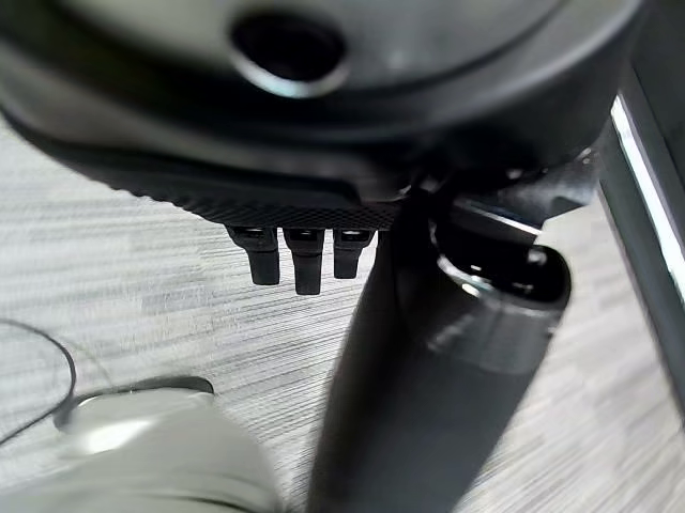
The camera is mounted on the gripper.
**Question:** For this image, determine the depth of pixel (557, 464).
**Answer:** 82.7 cm

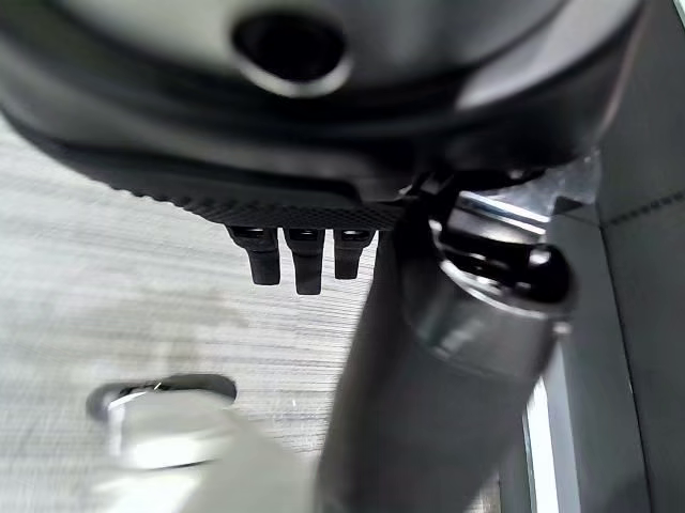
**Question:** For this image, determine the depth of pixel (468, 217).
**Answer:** 7.0 cm

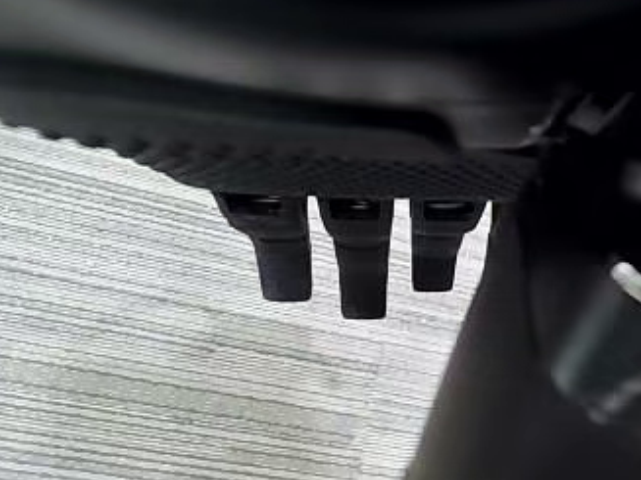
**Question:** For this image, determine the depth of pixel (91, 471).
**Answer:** 56.8 cm

